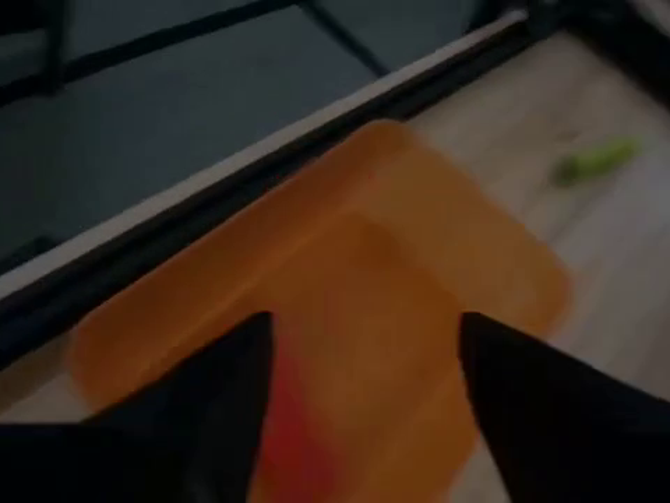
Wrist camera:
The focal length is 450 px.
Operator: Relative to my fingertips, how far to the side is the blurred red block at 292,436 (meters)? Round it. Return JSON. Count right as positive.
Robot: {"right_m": -0.03}
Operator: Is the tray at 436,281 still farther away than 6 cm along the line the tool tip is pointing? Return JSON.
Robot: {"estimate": true}
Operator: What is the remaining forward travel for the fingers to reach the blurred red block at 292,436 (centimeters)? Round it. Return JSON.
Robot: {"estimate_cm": 7}
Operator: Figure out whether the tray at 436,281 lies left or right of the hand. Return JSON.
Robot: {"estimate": "right"}
